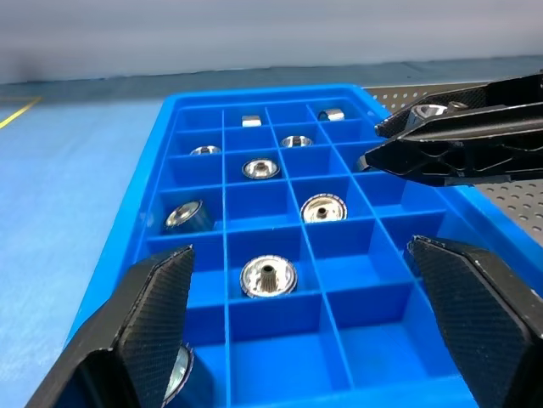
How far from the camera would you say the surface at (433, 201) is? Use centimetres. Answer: about 24.6 cm
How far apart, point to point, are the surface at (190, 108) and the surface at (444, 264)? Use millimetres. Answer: about 372 mm
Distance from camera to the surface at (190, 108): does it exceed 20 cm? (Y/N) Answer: Y
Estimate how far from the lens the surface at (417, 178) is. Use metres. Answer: about 0.133 m
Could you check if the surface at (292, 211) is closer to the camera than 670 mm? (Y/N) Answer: Y
